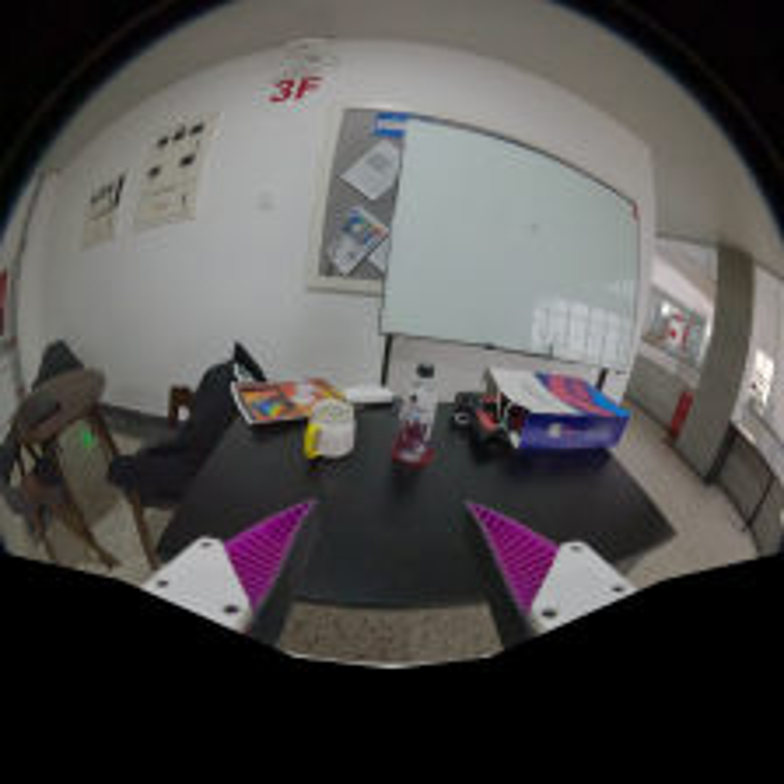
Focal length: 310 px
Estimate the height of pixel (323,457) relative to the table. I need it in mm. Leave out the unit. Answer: 0
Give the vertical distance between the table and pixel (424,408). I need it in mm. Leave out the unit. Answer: 120
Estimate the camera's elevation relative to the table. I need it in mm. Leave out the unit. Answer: 366
